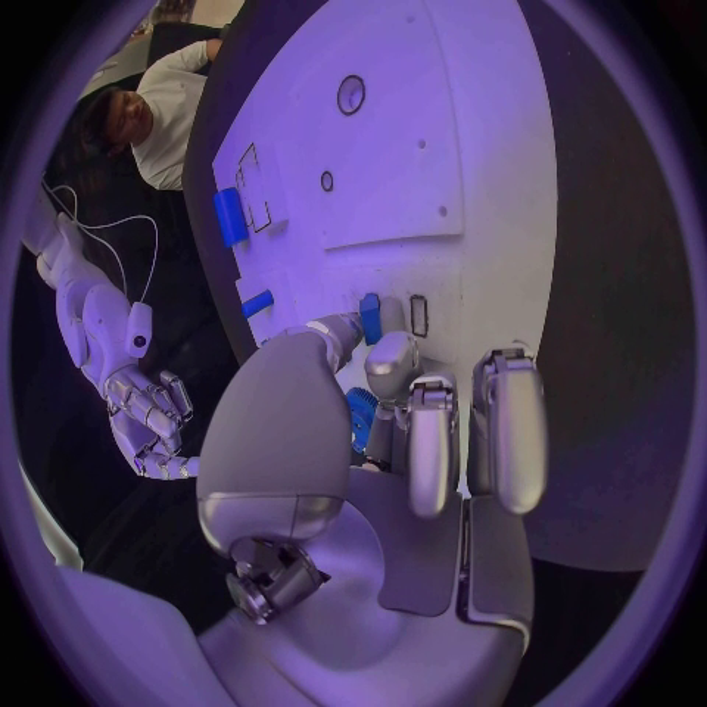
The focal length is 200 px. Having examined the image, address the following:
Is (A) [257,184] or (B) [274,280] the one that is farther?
(B) [274,280]

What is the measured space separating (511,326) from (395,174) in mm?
97

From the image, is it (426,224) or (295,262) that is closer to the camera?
(426,224)

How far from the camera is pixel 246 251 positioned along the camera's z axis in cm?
23.6

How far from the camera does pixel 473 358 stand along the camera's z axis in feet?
0.383

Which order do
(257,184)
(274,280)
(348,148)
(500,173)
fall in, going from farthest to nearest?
(274,280), (257,184), (348,148), (500,173)

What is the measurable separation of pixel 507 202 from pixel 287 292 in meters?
0.206

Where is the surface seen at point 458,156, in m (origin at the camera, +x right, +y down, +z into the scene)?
(0.053, -0.082, 0.074)

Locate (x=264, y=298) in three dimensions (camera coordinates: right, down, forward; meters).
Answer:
(-0.108, -0.055, 0.218)

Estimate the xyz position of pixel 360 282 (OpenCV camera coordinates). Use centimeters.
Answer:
(0.3, -4.4, 14.5)

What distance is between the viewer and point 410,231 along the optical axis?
0.343 feet

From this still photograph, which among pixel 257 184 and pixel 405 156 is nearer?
pixel 405 156

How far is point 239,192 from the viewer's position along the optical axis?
0.599 ft

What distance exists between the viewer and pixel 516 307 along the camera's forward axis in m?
0.089

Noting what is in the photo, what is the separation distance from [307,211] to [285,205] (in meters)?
0.031

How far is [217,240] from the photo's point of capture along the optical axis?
310mm

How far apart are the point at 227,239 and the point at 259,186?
0.287ft

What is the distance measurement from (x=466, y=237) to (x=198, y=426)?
118.1cm

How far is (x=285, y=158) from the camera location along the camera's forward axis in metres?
0.136

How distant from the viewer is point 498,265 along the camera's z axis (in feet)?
0.285

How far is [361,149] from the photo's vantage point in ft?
0.320

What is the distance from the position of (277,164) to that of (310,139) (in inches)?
1.95

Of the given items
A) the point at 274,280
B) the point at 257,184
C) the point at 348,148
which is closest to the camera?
the point at 348,148
